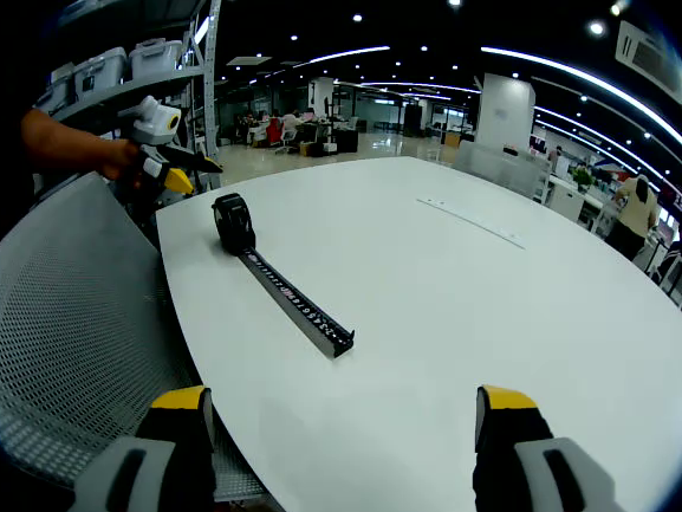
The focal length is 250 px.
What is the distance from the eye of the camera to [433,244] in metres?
0.424

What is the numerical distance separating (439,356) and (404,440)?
0.322ft

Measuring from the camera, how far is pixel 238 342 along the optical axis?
23.5 centimetres

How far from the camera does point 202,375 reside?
19.5 cm

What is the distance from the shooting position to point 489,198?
2.394 feet

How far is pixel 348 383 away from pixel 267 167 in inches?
164.85

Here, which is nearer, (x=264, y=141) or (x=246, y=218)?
(x=246, y=218)

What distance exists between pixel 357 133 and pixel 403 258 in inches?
209.70

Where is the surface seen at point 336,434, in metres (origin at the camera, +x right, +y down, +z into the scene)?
(-0.004, 0.141, 0.161)

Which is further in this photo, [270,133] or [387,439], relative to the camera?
[270,133]

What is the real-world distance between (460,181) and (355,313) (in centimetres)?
82.8

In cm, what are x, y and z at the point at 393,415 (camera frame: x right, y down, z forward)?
(4.4, 13.3, 17.6)

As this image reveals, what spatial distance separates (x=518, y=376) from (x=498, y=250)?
0.959 feet

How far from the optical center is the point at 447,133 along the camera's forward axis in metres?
4.969

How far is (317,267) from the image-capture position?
0.350 meters

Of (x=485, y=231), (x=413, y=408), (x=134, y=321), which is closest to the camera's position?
(x=413, y=408)

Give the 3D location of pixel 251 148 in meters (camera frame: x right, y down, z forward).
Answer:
(-2.146, -2.608, 5.338)

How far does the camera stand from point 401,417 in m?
0.173

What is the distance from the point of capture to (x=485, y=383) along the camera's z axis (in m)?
0.195

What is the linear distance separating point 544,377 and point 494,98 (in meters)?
5.697

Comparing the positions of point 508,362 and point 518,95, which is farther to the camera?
point 518,95

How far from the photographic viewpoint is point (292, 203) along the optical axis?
557 millimetres

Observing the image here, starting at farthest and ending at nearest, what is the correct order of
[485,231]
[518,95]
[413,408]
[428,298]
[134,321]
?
[518,95] → [485,231] → [428,298] → [134,321] → [413,408]
